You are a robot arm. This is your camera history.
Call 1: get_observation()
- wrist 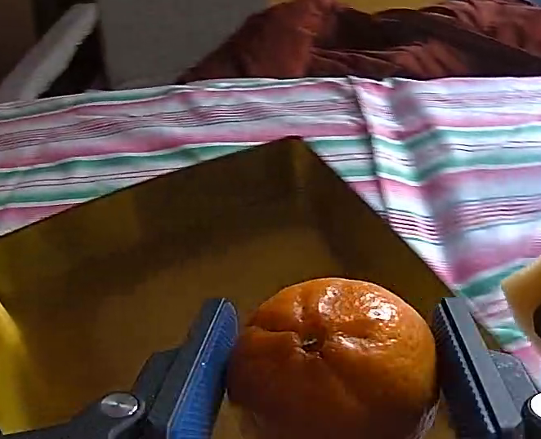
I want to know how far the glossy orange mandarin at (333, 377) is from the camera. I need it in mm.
90 mm
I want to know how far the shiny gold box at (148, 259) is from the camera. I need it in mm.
369 mm
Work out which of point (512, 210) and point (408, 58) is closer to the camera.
point (512, 210)
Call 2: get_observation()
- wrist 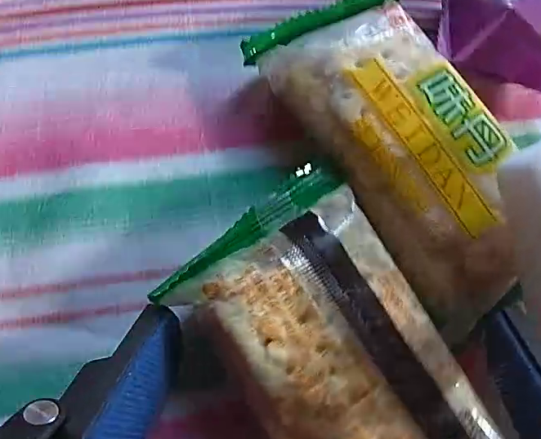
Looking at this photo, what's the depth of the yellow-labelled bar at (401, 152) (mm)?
131 mm
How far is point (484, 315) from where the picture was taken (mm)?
129 mm
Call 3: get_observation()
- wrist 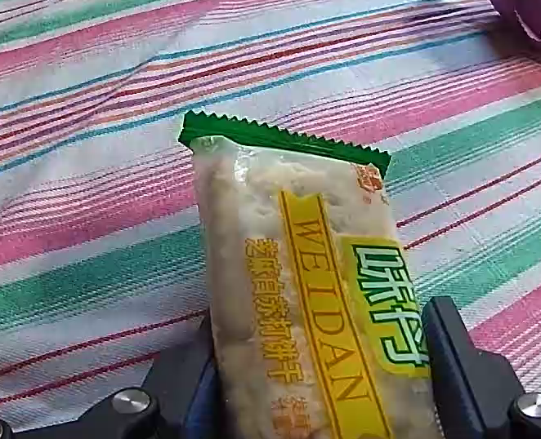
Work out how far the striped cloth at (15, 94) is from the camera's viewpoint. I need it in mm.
176 mm
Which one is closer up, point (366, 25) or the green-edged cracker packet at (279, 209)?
the green-edged cracker packet at (279, 209)
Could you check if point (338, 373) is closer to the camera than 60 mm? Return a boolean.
false
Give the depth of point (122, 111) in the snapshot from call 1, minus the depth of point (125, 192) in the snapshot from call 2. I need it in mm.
411 mm
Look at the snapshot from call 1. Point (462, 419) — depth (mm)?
84 mm
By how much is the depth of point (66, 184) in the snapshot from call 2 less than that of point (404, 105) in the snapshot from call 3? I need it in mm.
45 mm
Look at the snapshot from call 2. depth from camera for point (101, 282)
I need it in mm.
125 mm
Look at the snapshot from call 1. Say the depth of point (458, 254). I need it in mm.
344 mm
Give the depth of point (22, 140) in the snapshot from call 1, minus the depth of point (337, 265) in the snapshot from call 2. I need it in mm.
413 mm
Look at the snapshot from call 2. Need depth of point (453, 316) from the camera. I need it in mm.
129 mm
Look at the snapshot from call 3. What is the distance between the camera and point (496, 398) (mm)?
79 mm
